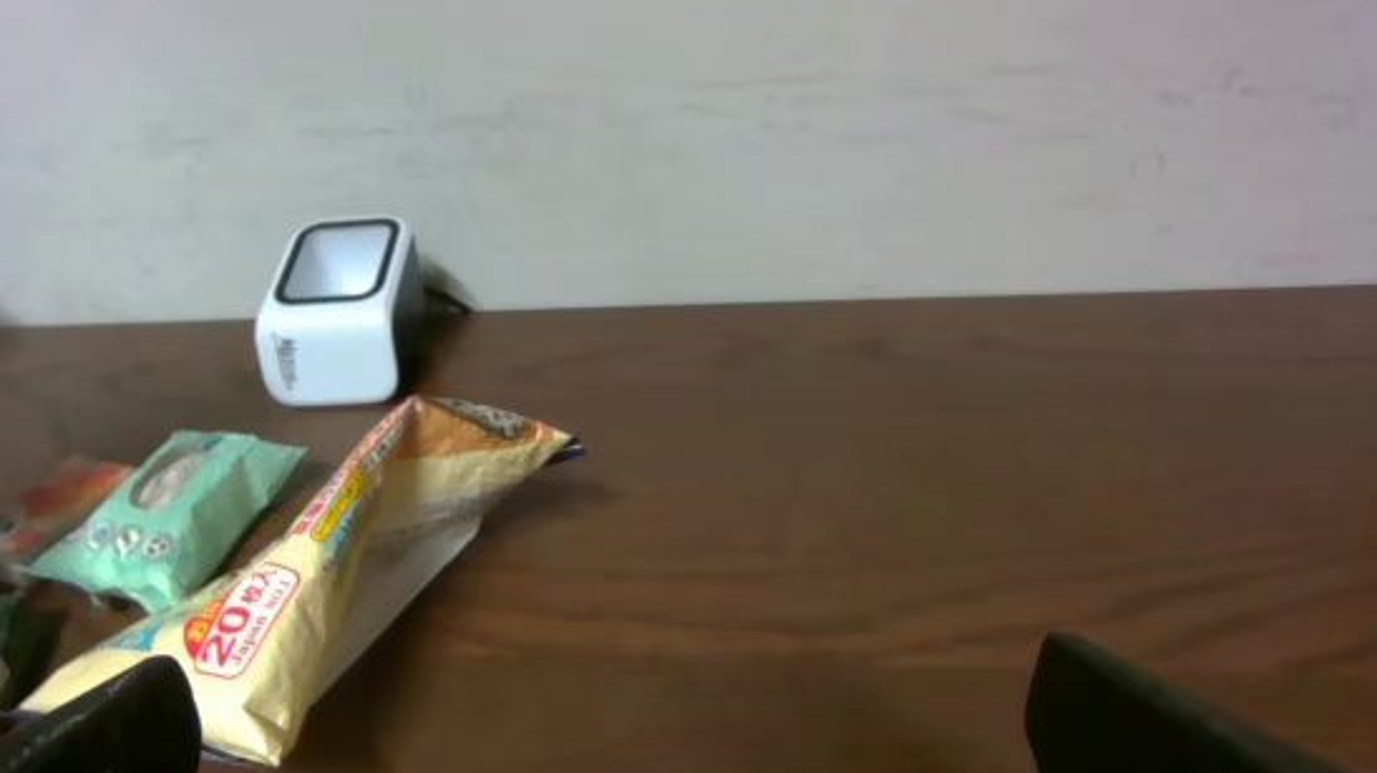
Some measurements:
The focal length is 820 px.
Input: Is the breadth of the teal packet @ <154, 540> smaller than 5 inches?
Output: Yes
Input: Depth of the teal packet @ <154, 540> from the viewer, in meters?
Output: 0.360
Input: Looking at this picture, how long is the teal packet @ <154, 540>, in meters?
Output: 0.102
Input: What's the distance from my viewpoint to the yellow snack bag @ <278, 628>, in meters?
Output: 0.248
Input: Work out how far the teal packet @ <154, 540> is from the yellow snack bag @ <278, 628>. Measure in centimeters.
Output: 15.0
